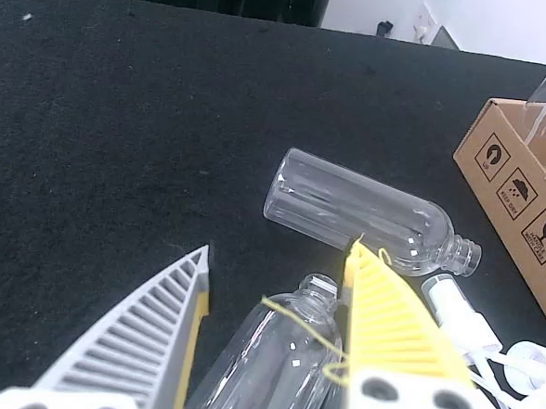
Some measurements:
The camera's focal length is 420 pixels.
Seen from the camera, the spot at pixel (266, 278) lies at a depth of 225 mm.
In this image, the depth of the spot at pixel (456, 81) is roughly 416 mm.
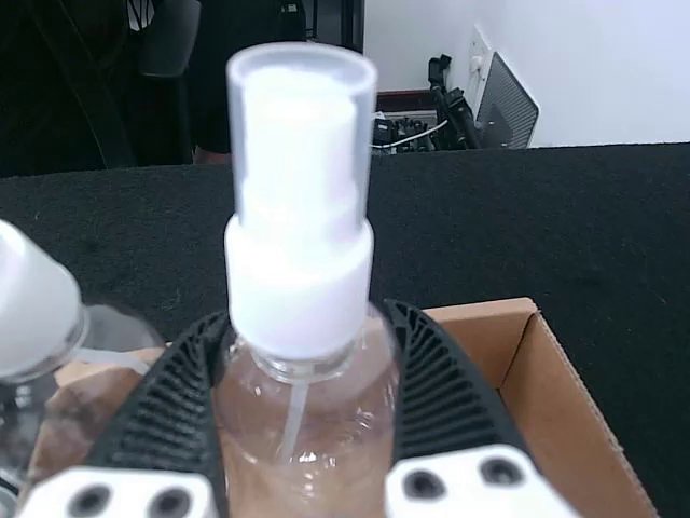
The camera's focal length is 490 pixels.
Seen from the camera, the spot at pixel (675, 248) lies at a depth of 243 mm.
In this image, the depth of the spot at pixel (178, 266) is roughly 236 mm.
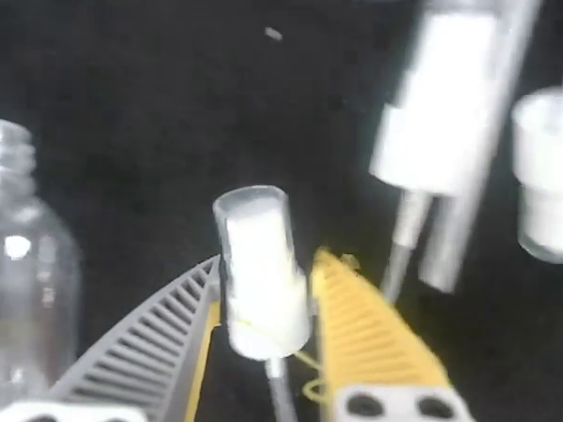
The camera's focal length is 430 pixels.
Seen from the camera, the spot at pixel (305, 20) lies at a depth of 101 mm.
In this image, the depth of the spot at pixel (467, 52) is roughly 95 mm.
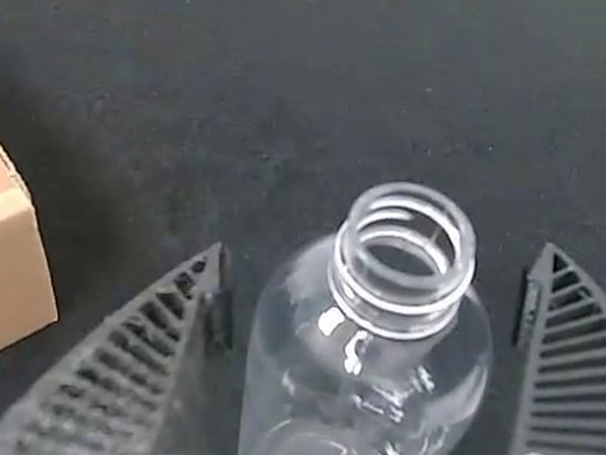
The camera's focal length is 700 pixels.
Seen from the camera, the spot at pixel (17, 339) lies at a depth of 194 mm.
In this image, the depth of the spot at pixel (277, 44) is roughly 288 mm.
